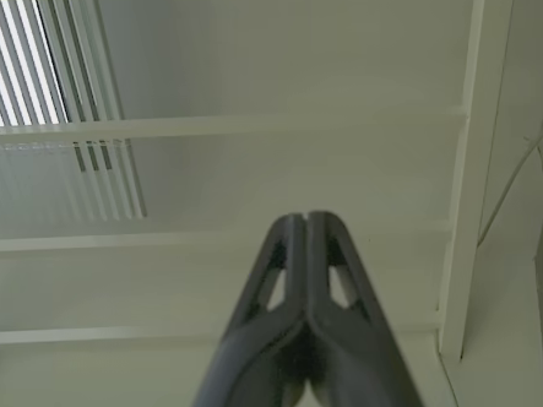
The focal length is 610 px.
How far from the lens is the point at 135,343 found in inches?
41.33

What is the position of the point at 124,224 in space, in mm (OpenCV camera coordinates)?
(-265, 40, 1090)

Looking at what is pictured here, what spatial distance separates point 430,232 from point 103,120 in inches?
20.29

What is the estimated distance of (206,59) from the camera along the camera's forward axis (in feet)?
3.218

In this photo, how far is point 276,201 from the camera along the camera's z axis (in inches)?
44.44

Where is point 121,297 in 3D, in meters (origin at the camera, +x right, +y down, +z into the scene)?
(-0.266, 0.169, 1.080)

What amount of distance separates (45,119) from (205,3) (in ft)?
0.986

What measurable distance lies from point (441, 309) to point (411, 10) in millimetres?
492

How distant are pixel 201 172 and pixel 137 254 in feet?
0.617

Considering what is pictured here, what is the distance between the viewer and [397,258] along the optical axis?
1063 mm

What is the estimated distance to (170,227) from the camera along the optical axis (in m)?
1.161

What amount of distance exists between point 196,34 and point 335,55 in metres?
0.228

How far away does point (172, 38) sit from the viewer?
3.147 ft

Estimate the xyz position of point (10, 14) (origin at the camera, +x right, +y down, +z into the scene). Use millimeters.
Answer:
(-336, -244, 765)

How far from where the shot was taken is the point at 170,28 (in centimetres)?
94.9

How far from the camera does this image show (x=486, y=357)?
1.030 meters

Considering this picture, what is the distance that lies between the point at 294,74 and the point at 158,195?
1.149 ft

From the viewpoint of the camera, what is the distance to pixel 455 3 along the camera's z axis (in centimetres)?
91.8
